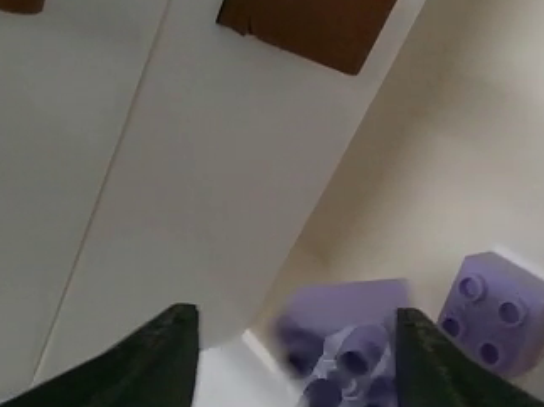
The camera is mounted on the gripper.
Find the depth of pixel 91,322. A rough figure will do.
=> about 19 cm
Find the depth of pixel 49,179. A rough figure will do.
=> about 15 cm
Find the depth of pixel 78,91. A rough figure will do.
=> about 14 cm
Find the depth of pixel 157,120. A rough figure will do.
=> about 15 cm
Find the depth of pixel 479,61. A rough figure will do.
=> about 25 cm
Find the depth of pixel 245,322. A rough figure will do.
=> about 23 cm
